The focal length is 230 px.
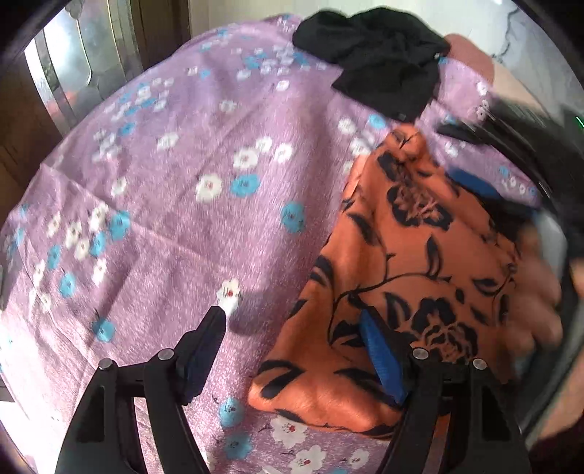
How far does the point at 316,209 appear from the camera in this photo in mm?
159

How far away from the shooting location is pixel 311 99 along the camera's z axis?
0.22 m

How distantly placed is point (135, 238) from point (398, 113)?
1.055 feet

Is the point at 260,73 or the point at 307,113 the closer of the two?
the point at 307,113

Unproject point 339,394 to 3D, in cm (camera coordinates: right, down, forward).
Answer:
(2.1, 6.3, 8.2)

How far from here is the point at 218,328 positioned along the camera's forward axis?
99 mm

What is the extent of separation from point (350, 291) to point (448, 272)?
78 millimetres

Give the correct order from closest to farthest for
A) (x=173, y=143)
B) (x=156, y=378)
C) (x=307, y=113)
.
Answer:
(x=156, y=378), (x=173, y=143), (x=307, y=113)

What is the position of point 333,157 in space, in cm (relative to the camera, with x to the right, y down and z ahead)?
(3.8, -8.5, 19.0)

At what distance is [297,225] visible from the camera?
0.475 feet

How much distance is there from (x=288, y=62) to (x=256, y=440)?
17.10 inches

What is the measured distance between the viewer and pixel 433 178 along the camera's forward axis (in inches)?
6.70

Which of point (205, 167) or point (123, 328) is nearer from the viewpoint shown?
point (123, 328)

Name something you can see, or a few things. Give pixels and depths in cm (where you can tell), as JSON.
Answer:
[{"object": "crumpled black garment", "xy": [380, 58]}, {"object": "purple floral bedsheet", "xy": [175, 204], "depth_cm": 15.2}]

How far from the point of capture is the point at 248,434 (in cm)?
9.5

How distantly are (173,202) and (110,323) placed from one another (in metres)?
0.10

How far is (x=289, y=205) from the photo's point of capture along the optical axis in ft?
0.48

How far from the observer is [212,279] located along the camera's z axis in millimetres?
134
